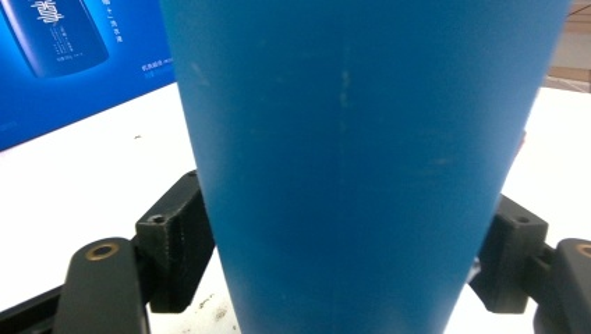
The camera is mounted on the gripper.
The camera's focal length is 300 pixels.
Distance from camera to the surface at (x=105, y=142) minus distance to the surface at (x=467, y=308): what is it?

135 mm

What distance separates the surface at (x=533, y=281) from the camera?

67 mm

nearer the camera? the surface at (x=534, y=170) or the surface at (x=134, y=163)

the surface at (x=534, y=170)

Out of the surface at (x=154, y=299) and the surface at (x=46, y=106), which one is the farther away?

the surface at (x=46, y=106)

